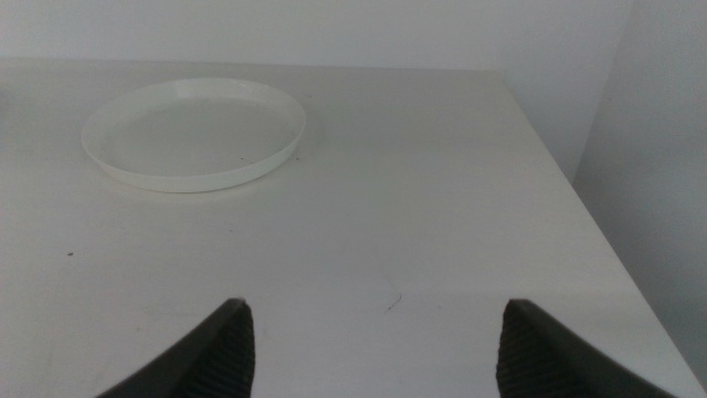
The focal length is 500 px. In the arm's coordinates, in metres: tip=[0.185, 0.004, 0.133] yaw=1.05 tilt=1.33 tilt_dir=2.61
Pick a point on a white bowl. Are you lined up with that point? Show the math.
White bowl: at (193, 132)
Where the gripper would land, going straight down: below the image
Error right in the image ≈ -0.154 m
Error up in the image ≈ 0.341 m
Image right, in the arm's axes = (cos(yaw), sin(yaw)) = (cos(1.05), sin(1.05)) = (0.498, 0.867)
Image up, in the arm's axes = (-sin(yaw), cos(yaw)) = (-0.867, 0.498)
Move = error right · image right + error up · image up = -0.154 · (0.498, 0.867) + 0.341 · (-0.867, 0.498) = (-0.372, 0.036) m
New position = tip + move = (0.185, 0.004) + (-0.372, 0.036) = (-0.187, 0.040) m
Length of the move = √((-0.372)² + 0.036²) = 0.374 m
Lined up (within 0.02 m)? 0.374 ≥ 0.02, so no
